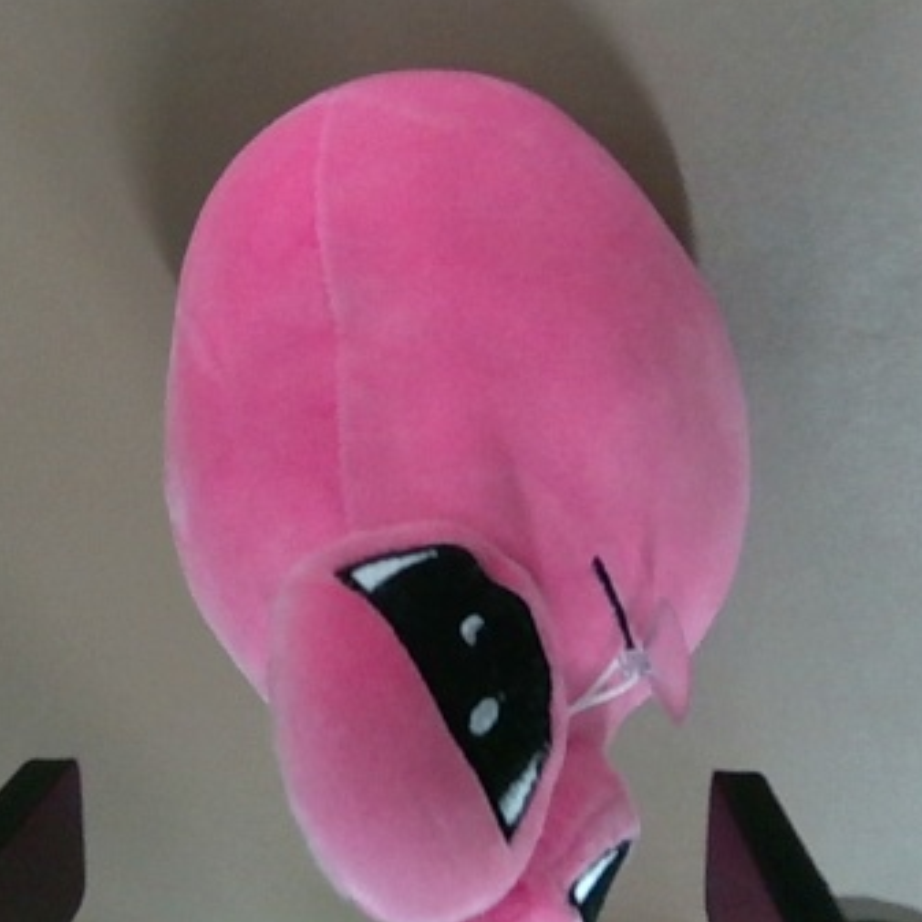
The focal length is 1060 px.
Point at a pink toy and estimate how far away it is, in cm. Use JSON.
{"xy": [458, 409], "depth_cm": 19.3}
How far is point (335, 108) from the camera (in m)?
0.23
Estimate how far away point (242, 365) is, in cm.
22.2
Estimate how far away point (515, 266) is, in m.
0.21
